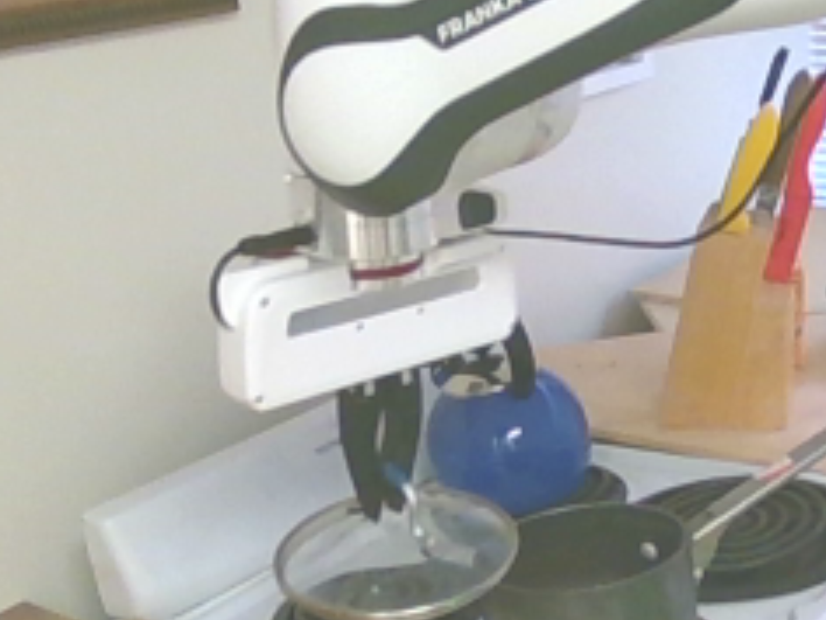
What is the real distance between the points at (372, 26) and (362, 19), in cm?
0.9
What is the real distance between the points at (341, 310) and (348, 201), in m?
0.144
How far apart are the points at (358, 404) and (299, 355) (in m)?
0.060
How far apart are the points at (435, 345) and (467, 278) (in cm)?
4.7
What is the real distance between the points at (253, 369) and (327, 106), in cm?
19.0
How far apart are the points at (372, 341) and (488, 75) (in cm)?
25.1
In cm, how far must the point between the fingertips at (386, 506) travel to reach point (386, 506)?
1.4
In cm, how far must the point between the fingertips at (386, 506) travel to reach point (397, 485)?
2.0
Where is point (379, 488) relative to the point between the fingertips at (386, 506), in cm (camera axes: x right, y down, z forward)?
-0.1, -1.1, -2.2
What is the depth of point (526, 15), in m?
0.618
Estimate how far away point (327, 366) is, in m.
0.833
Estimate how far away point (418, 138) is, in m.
0.656
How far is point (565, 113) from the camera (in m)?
0.760
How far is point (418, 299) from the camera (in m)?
0.865
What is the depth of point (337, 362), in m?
0.837
